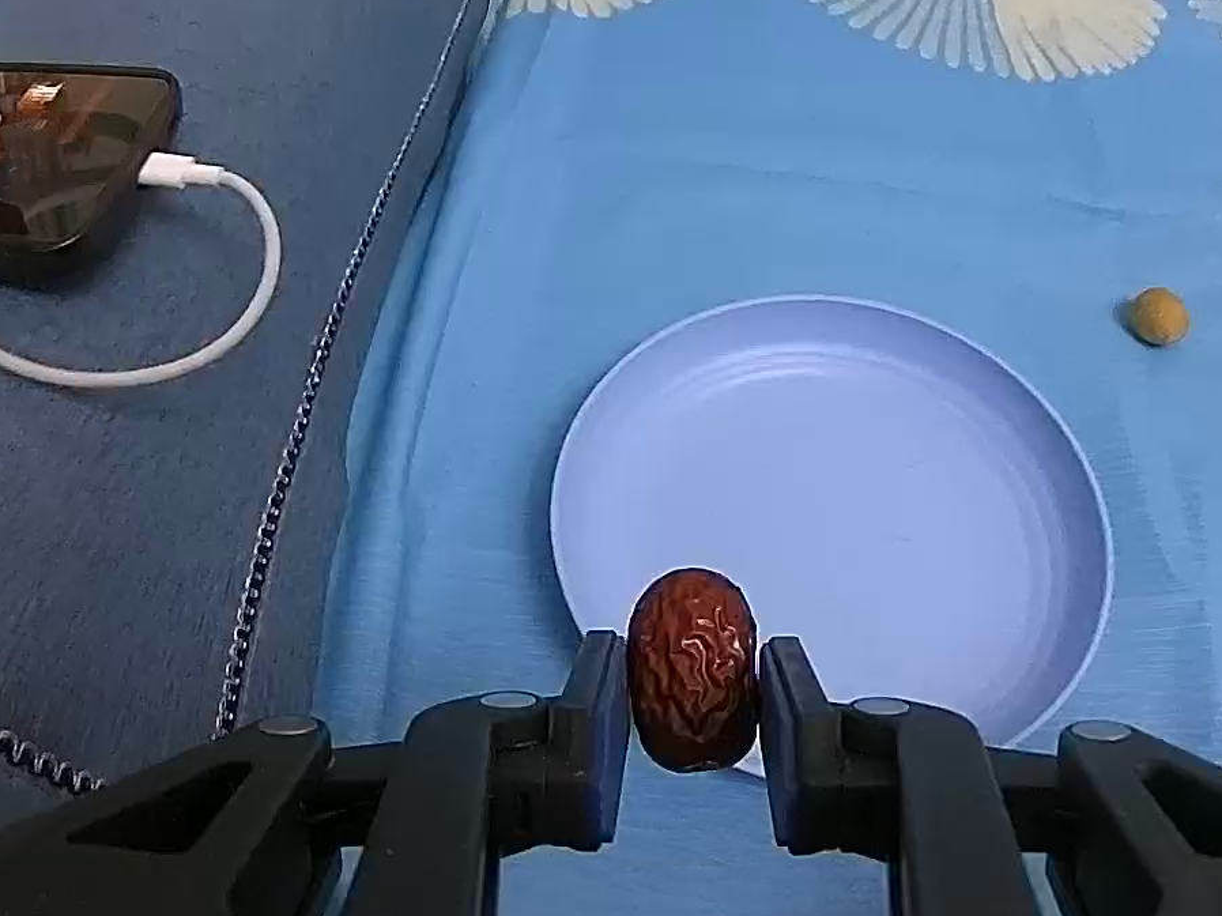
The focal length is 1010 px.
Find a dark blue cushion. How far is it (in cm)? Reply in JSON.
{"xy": [36, 575], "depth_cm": 20.2}
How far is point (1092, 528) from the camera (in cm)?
35.2
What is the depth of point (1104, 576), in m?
0.34
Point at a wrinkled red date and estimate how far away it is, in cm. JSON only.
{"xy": [694, 636], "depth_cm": 13.6}
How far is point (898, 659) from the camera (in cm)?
33.8
